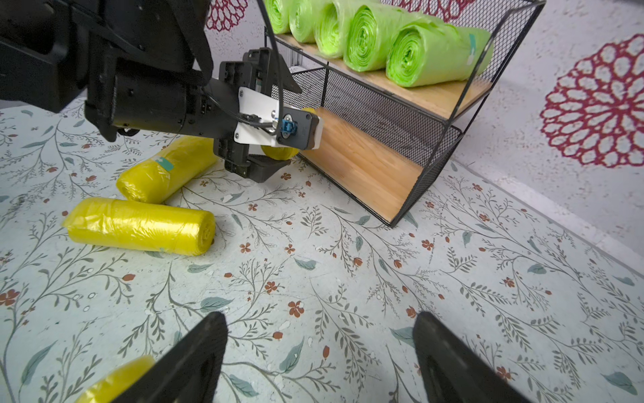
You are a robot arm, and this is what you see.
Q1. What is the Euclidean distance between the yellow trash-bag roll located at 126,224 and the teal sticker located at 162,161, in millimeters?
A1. 89 millimeters

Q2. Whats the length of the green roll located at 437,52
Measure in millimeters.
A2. 103 millimeters

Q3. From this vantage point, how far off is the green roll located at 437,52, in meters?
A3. 0.219 meters

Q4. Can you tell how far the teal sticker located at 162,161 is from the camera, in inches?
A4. 11.4 inches

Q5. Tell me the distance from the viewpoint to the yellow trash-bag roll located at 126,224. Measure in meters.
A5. 0.233 meters

